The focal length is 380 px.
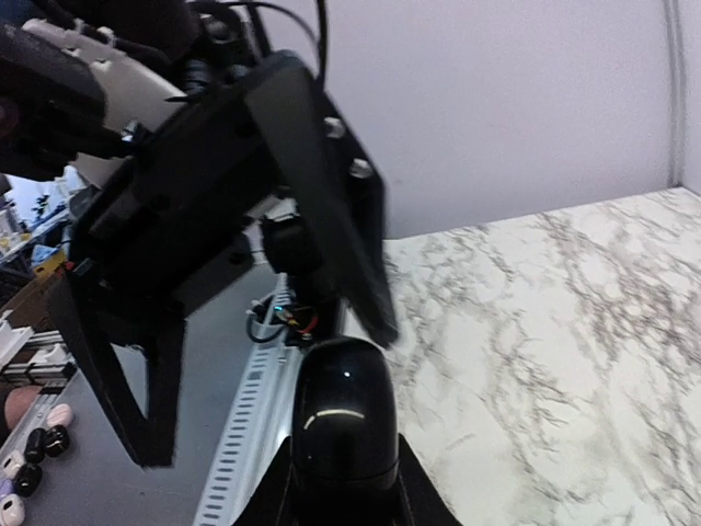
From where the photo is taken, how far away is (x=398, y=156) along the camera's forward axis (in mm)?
656

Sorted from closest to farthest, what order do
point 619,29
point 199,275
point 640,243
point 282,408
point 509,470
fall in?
point 199,275 < point 509,470 < point 282,408 < point 640,243 < point 619,29

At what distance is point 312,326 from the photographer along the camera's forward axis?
48.4 cm

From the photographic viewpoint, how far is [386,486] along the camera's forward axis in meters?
0.066

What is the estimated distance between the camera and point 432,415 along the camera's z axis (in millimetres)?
335

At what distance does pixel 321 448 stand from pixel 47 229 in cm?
372.5

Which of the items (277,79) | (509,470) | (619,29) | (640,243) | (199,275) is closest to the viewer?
(277,79)

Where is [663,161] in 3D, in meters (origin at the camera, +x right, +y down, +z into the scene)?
(0.701, -0.214, 0.592)

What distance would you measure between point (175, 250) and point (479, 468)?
11.30 inches

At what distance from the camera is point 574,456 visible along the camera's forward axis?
0.247 meters

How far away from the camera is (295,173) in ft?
0.308

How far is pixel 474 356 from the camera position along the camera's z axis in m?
0.386

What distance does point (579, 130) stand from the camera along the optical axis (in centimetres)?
59.4

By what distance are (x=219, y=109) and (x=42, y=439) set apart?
574 mm

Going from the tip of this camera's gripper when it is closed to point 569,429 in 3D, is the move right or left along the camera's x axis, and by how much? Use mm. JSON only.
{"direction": "right", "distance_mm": 202}

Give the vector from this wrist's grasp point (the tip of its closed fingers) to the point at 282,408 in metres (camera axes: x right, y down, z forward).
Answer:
(-0.066, 0.112, 0.300)

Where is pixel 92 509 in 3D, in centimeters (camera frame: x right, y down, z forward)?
(-28.3, 28.3, 29.9)

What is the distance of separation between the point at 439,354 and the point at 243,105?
36.3cm

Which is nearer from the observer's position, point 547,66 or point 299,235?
point 299,235

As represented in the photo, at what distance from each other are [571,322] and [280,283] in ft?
1.484

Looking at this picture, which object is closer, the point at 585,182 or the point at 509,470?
the point at 509,470

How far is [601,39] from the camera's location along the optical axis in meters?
0.501

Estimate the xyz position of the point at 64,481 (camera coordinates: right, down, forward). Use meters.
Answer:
(-0.356, 0.284, 0.334)

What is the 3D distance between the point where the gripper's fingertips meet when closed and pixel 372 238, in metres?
0.065

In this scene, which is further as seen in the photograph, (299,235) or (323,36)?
(323,36)

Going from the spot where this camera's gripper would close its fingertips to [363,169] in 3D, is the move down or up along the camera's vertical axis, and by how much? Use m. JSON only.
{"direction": "up", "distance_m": 0.084}

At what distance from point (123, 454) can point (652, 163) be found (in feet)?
3.484
